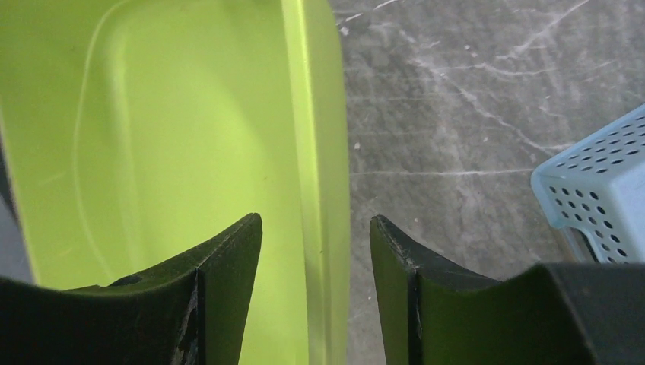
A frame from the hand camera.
**Question:** Estimate the distance from the camera to the point at [516, 233].
**Answer:** 34.7 centimeters.

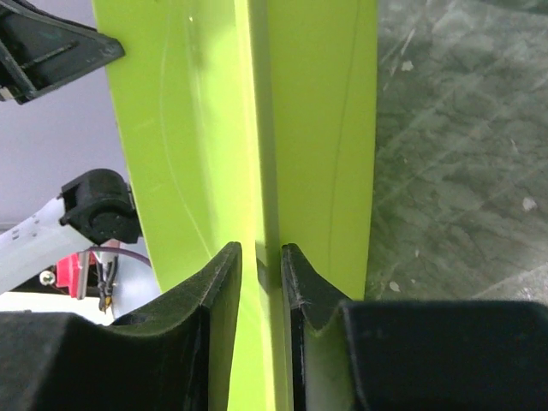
**Question:** Estimate the distance from the camera to the point at [275, 174].
**Answer:** 13.6 centimeters.

